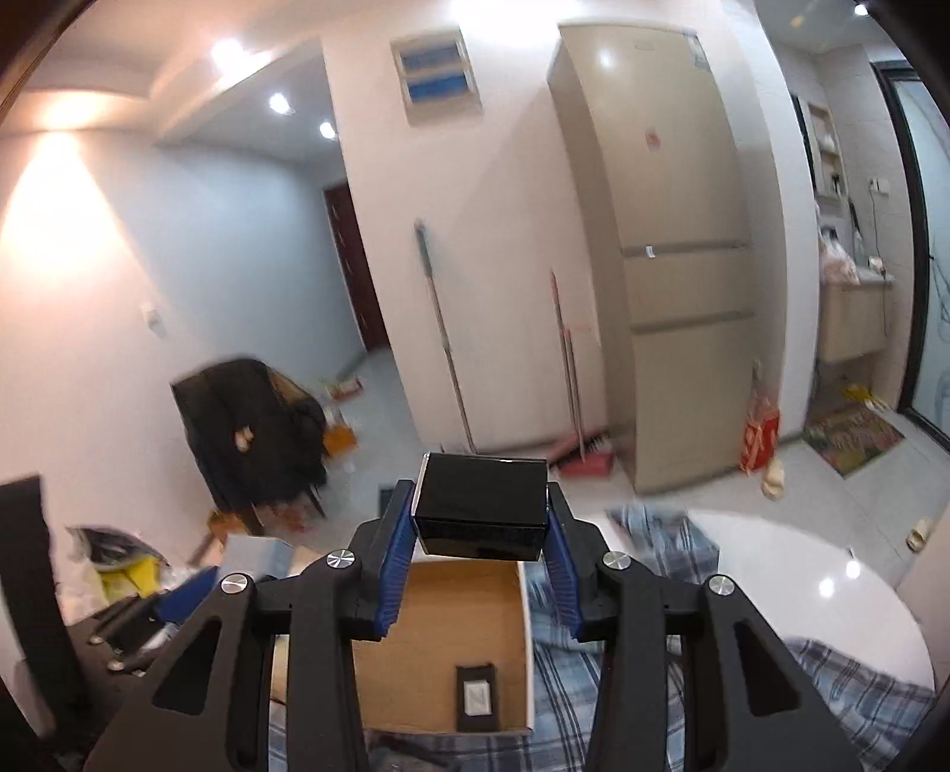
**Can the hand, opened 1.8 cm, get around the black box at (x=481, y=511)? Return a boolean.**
False

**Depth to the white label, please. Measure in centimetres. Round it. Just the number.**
22

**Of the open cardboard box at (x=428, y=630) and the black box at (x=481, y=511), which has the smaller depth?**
black box

